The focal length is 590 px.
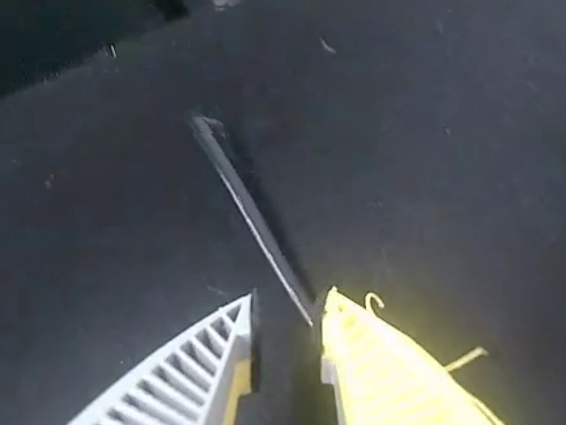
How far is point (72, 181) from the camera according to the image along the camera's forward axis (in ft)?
0.580

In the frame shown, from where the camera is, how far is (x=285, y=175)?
0.154m

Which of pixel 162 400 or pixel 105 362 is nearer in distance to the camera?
pixel 162 400

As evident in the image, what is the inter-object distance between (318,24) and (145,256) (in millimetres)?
87

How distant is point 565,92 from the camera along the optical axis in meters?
0.143

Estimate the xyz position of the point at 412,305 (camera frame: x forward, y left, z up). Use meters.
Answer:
(0.125, -0.028, -0.020)

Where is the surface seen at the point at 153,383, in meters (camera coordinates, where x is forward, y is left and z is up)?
(0.099, 0.021, -0.028)

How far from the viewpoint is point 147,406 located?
0.095 metres

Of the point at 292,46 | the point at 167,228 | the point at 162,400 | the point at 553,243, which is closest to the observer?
the point at 162,400

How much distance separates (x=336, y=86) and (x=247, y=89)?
27 millimetres

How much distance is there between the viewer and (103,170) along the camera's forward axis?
6.91 inches

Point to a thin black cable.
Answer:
(249, 205)

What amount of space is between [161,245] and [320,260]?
0.141ft

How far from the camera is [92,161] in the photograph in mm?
179

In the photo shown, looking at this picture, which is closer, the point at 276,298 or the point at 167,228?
the point at 276,298

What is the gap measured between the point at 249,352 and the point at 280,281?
0.084ft

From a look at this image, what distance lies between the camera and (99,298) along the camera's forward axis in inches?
5.91

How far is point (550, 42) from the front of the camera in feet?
0.499
